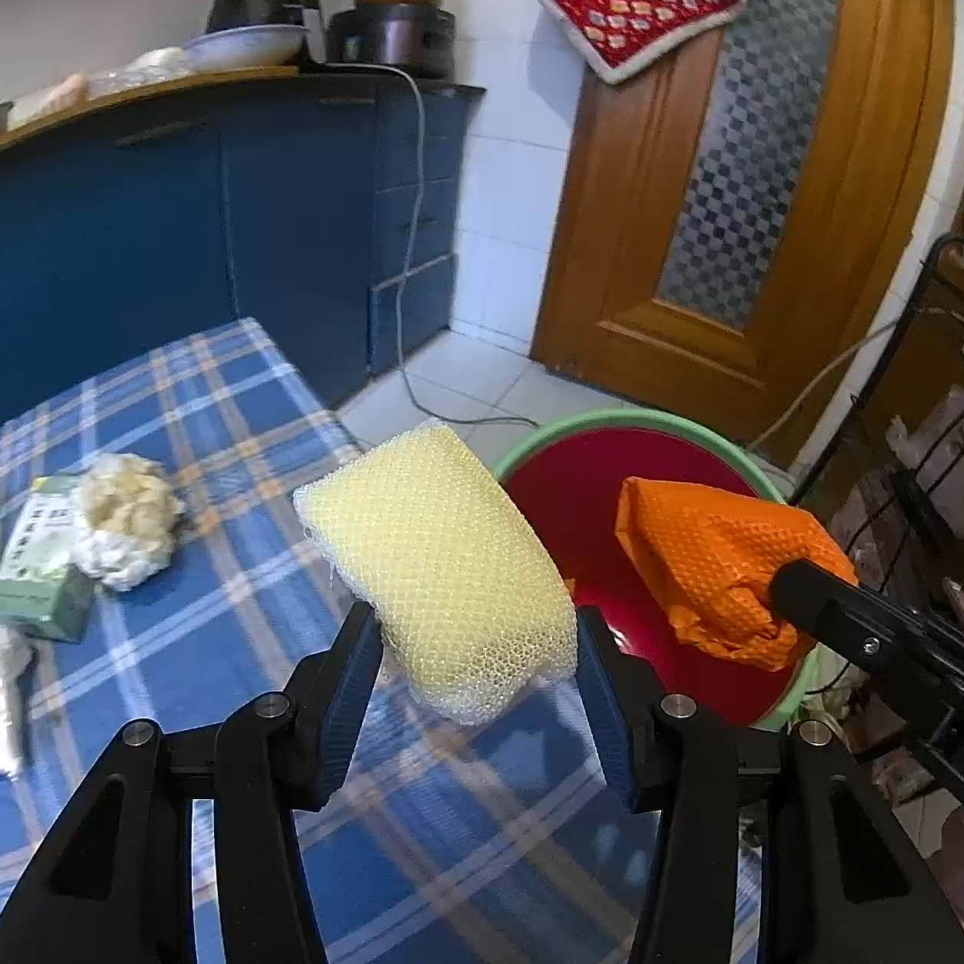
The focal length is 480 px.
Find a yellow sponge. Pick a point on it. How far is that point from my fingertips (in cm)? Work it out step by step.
Where the fingertips would meet: at (479, 614), depth ≈ 13.1 cm
Yellow sponge: at (416, 525), depth ≈ 12.0 cm
Ahead = object depth - fingertip depth = 12.0 - 13.1 = -1.1 cm
Right of the fingertips ≈ -1.6 cm
Down from the fingertips ≈ -2.6 cm
Straight-line distance = √(ahead² + right² + down²) = √((-1.1)² + (-1.6)² + (-2.6)²) = 3.2 cm
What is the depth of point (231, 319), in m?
0.678
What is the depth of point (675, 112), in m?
0.726
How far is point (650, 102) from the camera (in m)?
0.731
